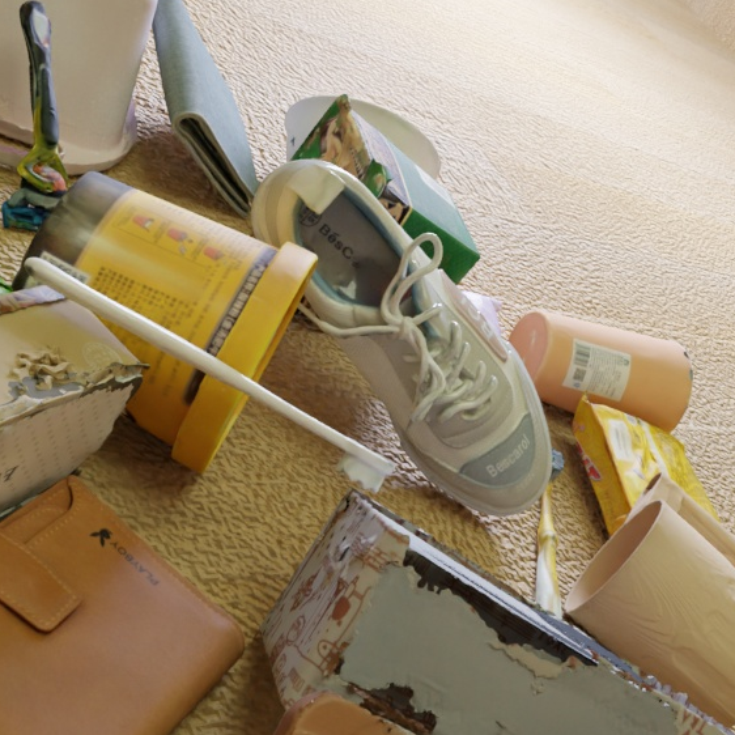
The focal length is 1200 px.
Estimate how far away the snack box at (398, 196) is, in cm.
77.4
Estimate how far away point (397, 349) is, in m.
0.611
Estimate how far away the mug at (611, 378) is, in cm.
86.6
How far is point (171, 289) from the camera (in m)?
0.515
